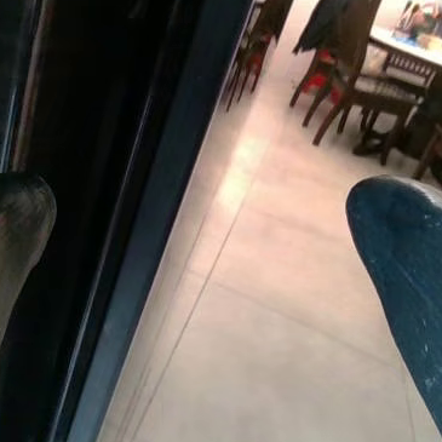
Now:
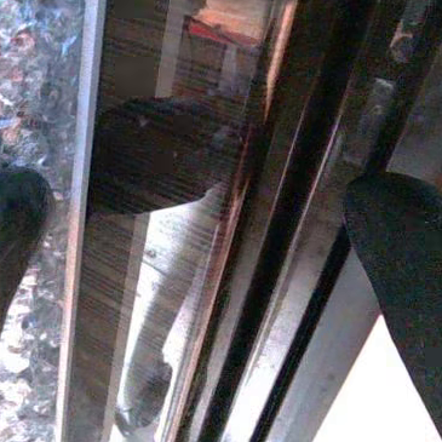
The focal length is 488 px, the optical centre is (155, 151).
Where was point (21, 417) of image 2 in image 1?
out of view
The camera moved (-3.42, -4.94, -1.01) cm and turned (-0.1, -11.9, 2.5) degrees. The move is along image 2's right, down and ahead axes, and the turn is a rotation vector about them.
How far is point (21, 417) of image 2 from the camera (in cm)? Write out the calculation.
Same point in image 1: out of view, so can't triangulate
Estimated depth ≈ 14.2 cm
